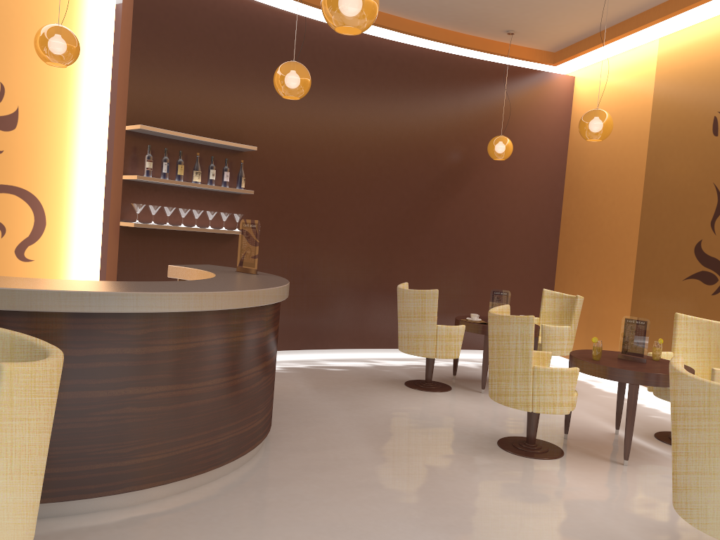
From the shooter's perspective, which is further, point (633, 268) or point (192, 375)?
point (633, 268)

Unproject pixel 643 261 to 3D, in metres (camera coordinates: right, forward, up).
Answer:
(3.10, 6.82, 0.09)

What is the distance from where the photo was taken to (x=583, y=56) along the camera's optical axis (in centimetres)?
766

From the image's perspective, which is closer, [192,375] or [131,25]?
[192,375]

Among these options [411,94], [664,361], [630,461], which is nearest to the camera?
[630,461]

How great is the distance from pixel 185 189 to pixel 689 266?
16.6ft

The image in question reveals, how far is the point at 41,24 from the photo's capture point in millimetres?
5669

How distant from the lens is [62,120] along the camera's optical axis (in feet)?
19.4

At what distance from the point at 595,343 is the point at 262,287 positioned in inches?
99.7

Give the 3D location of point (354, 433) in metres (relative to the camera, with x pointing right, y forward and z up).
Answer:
(-0.04, 4.61, -1.21)

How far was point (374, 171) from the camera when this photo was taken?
7428 mm

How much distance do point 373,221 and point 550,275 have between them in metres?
2.67

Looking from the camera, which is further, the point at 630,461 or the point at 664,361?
the point at 664,361

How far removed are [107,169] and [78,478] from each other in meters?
4.80

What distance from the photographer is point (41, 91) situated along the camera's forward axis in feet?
18.8

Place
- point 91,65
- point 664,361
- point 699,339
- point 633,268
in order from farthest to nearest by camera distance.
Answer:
point 633,268 → point 91,65 → point 699,339 → point 664,361

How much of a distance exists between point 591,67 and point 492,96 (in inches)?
51.6

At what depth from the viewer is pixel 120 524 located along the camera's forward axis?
2963 millimetres

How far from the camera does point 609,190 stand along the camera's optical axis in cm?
745

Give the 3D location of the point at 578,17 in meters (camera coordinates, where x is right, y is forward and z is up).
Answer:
(2.36, 6.73, 2.73)

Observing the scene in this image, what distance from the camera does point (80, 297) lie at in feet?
9.40

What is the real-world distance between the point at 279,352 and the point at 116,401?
411 centimetres

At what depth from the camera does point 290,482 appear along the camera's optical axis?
11.9 ft
